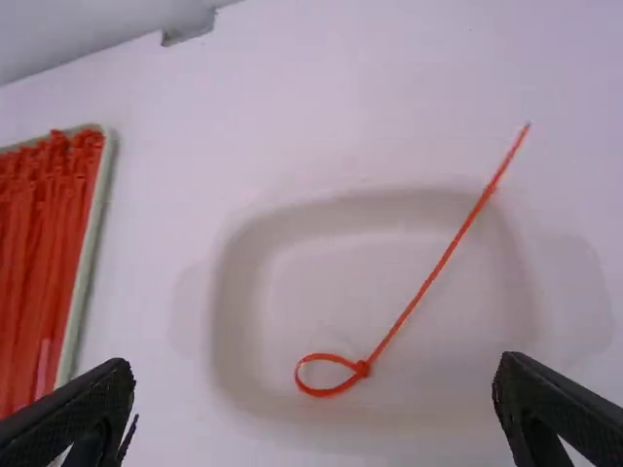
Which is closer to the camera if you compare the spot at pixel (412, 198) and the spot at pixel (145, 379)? the spot at pixel (412, 198)
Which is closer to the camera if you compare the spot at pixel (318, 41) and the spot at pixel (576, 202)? the spot at pixel (576, 202)
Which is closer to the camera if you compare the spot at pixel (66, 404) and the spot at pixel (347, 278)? the spot at pixel (66, 404)
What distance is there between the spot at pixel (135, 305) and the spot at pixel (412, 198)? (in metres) 0.228 m
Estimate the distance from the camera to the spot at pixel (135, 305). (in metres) 0.303 m
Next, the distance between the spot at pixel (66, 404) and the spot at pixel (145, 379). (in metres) 0.233 m
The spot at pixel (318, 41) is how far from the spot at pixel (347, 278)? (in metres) 0.222 m
